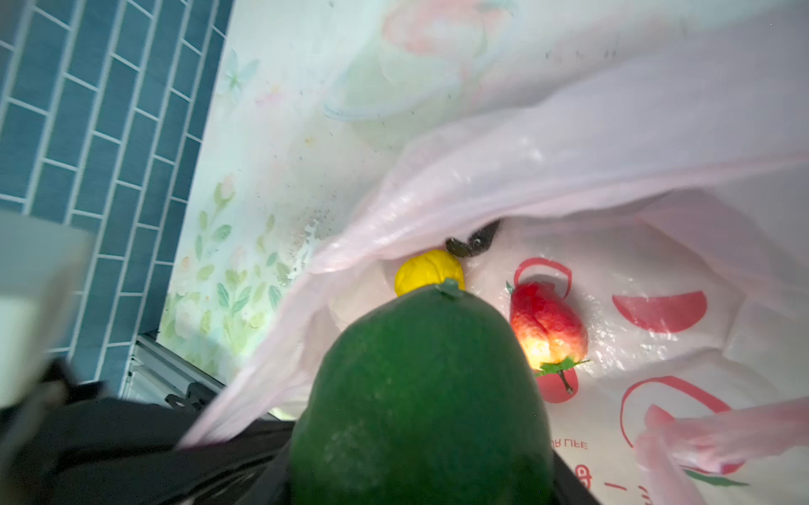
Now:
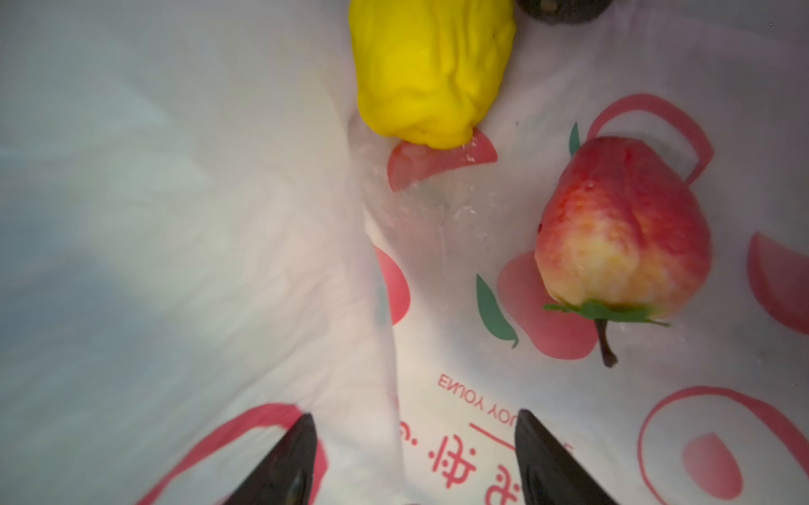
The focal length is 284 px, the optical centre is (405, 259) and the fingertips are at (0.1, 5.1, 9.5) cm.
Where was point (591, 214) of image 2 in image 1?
[522, 328]
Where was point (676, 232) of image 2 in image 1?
[556, 322]
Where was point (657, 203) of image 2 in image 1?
[545, 312]
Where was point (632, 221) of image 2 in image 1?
[538, 324]
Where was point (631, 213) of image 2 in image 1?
[536, 321]
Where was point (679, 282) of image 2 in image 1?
[569, 341]
